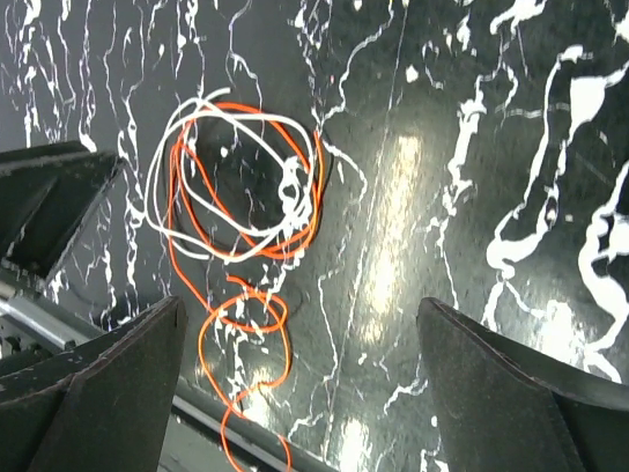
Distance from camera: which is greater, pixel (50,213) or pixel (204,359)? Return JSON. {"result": "pixel (204,359)"}
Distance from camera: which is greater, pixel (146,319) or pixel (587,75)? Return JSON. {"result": "pixel (587,75)"}
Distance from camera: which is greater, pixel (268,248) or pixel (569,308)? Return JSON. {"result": "pixel (268,248)"}
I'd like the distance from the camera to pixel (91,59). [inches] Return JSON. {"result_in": 14.4}
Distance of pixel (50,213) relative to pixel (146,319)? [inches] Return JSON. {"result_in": 5.8}
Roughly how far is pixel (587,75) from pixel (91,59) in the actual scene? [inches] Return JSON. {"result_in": 13.8}
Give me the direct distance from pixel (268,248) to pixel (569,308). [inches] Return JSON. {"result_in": 7.0}
